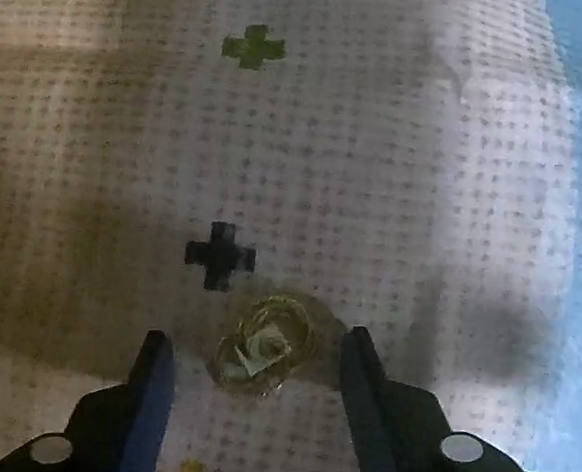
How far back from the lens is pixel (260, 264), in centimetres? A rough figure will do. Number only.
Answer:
12
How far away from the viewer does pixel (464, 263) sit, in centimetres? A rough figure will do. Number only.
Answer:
12
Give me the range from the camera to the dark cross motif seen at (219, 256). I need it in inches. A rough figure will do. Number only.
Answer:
5
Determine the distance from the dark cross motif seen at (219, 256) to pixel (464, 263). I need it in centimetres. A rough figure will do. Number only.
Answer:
6
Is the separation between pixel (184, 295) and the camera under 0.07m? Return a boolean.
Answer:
false
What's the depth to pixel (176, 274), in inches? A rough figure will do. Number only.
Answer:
5
